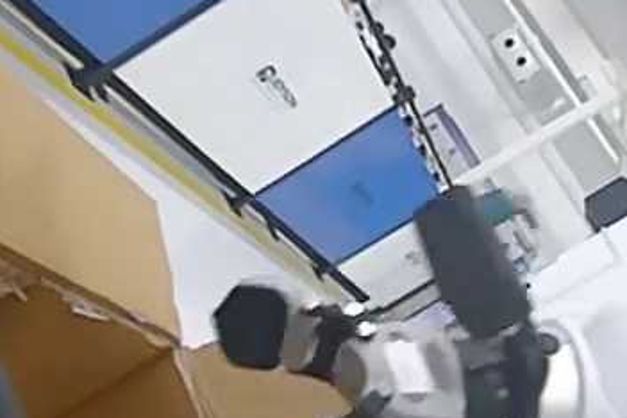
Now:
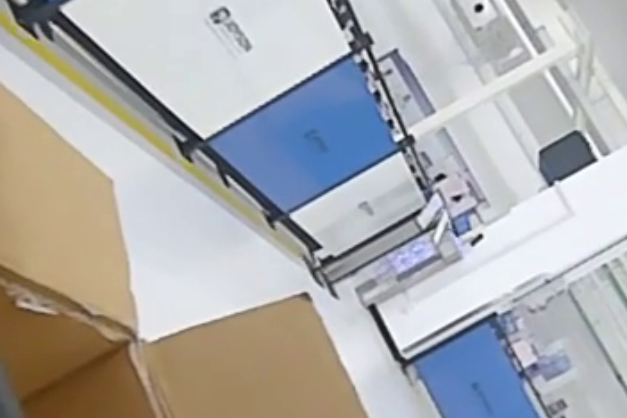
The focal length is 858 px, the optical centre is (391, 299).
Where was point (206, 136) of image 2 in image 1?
[254, 191]
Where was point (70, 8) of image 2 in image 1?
[123, 70]
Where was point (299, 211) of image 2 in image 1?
[346, 263]
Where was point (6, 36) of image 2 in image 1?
[64, 98]
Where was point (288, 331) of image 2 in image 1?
hidden
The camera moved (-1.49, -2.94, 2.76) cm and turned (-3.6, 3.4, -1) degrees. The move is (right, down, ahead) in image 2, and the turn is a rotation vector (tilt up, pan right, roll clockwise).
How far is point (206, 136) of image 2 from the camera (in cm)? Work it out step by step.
Same point in image 1: (254, 191)
Lens distortion: small
Corrected for the turn = (254, 191) rotated by (3.6, -3.4, 1) degrees = (202, 131)
Disparity in y = 131 - 136 = -5 px, too small to triangulate
Depth: about 422.1 cm
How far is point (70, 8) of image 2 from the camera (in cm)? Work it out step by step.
Same point in image 1: (123, 70)
Lens distortion: small
Corrected for the turn = (123, 70) rotated by (3.6, -3.4, 1) degrees = (65, 0)
Disparity in y = 0 - 8 = -8 px, too small to triangulate
Depth: about 310.7 cm
